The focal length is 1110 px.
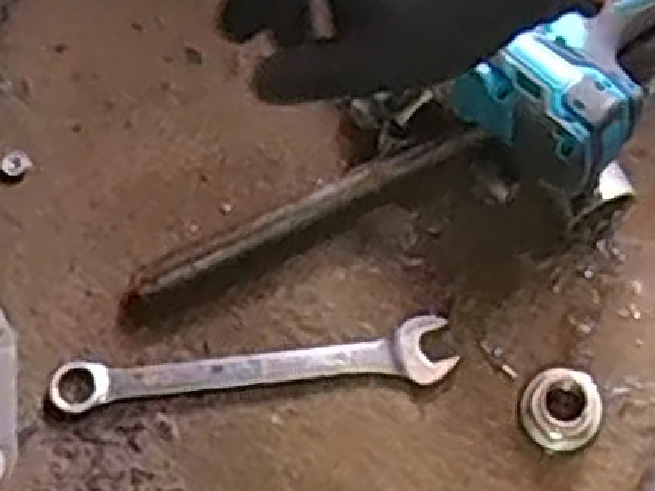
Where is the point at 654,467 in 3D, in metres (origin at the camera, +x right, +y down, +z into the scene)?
(0.158, 0.107, 0.531)

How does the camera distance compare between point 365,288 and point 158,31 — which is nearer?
point 365,288

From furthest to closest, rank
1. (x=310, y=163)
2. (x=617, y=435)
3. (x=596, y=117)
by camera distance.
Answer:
(x=310, y=163)
(x=617, y=435)
(x=596, y=117)

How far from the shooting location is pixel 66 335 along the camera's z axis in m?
0.611

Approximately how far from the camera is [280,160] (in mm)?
632

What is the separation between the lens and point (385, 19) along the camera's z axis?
43.1cm

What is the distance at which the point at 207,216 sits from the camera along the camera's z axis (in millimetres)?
624

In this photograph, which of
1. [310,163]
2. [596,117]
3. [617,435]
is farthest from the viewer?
[310,163]

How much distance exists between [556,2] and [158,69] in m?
0.312

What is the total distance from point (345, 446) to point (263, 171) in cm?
16.0

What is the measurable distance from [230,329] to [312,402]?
0.059 m

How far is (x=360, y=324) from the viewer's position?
1.946 feet

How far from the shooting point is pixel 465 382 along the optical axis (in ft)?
1.899

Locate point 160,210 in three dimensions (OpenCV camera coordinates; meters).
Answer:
(-0.090, -0.020, 0.628)

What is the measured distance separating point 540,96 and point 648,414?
0.177 meters

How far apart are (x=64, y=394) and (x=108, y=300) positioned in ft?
0.177

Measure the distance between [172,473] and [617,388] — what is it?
0.230 m

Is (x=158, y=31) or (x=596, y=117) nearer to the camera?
(x=596, y=117)

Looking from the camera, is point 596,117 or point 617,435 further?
point 617,435

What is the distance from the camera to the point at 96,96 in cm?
65.5

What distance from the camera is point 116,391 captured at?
1.948 feet

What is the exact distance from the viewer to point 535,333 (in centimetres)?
58.1

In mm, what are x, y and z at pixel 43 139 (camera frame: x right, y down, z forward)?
(-158, -61, 648)
